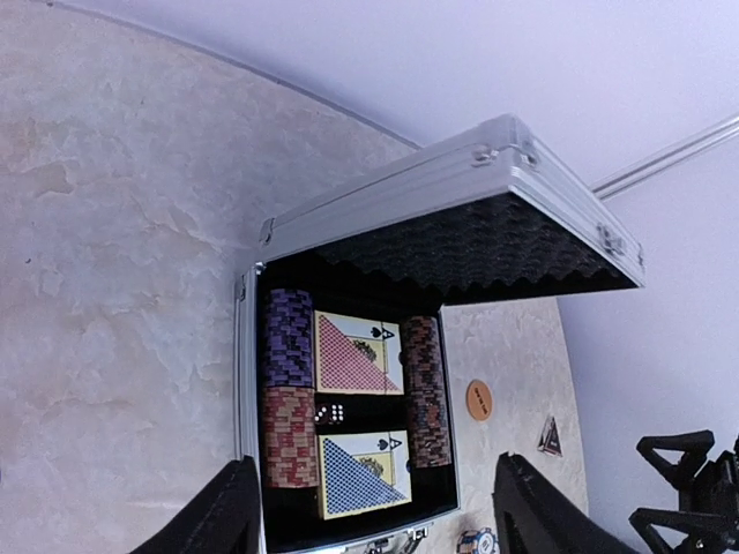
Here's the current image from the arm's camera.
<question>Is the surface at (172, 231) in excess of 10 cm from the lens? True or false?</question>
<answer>True.</answer>
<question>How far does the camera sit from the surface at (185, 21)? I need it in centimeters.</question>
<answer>~32.8 cm.</answer>
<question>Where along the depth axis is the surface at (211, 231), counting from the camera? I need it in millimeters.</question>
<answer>~308 mm.</answer>
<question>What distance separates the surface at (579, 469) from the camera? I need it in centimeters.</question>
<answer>~58.8 cm.</answer>
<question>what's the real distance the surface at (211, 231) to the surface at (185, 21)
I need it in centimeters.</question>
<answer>~23.2 cm.</answer>
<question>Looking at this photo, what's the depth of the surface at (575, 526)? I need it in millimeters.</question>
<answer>~57 mm.</answer>
